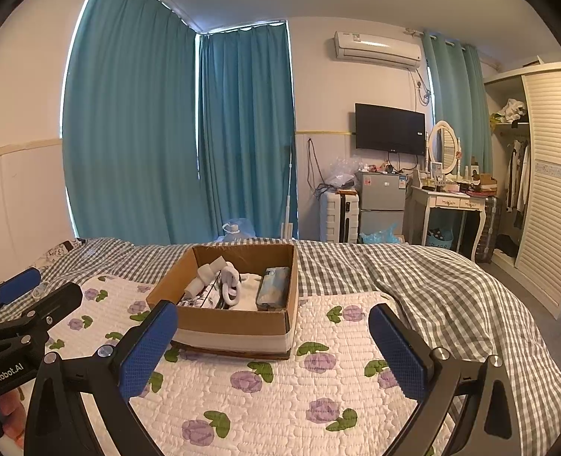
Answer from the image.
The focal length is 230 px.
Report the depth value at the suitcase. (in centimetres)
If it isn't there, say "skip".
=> About 176.6 centimetres from the camera.
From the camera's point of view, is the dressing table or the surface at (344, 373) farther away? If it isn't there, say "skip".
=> The more distant is the dressing table.
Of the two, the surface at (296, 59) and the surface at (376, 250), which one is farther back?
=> My answer is the surface at (296, 59).
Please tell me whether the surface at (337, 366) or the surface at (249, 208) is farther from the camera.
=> I'd go with the surface at (249, 208).
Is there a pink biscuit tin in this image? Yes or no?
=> no
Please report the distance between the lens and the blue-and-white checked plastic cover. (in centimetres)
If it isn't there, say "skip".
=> skip
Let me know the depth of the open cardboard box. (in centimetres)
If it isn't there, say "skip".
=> Roughly 28.5 centimetres from the viewpoint.
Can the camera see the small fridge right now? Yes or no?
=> yes
